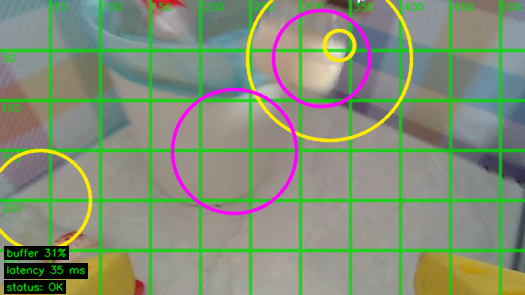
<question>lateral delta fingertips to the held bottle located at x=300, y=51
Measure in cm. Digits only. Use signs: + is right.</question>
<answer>+0.9</answer>
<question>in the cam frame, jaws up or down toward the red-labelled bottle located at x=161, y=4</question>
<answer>up</answer>
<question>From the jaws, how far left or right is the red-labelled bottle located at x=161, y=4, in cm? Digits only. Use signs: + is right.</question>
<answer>-13.9</answer>
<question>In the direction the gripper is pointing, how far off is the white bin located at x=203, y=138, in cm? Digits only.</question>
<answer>32.7</answer>
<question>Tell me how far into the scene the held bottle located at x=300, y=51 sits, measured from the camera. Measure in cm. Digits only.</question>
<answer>11.3</answer>
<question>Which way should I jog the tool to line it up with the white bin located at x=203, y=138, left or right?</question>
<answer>left</answer>
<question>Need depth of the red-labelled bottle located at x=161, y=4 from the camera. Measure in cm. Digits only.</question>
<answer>43.0</answer>
